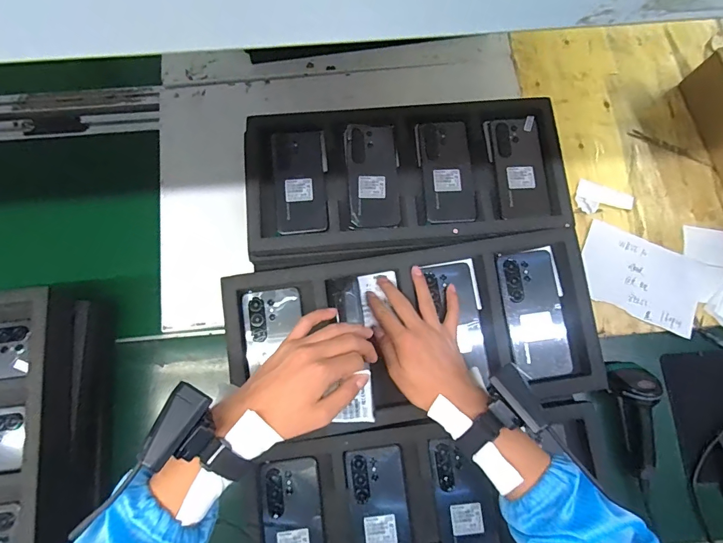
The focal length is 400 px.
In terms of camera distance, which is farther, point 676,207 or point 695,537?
point 676,207

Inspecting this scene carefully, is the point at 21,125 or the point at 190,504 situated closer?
the point at 190,504

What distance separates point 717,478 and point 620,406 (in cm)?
17.9

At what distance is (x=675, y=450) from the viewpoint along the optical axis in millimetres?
638

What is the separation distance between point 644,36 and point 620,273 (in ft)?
1.739

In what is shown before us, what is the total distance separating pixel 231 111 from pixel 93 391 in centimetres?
53.2

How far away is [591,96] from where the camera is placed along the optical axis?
789 millimetres

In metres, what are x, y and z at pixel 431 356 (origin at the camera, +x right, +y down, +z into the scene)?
(0.082, 0.100, 0.464)

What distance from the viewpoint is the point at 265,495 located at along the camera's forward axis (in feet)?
1.711

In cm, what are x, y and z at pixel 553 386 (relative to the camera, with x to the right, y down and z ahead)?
(26.0, 15.6, 53.6)

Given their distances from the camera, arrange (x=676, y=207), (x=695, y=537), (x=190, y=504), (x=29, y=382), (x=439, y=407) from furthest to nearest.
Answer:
(x=676, y=207), (x=695, y=537), (x=29, y=382), (x=439, y=407), (x=190, y=504)

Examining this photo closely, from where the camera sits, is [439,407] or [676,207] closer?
[439,407]

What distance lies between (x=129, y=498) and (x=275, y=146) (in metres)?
0.478

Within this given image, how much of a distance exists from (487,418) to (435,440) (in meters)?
0.155

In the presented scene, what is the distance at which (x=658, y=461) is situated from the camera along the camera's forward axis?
23.89 inches

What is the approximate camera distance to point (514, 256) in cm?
54.5

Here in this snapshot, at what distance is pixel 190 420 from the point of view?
0.345 meters

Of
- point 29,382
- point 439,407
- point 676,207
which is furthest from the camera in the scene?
point 676,207

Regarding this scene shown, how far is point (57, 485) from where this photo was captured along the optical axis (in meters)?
0.521

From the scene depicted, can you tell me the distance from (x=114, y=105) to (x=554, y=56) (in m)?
0.885

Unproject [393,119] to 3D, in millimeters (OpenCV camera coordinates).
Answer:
(52, -241, 628)

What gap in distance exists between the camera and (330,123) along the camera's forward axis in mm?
620

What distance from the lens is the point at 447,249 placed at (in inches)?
21.58
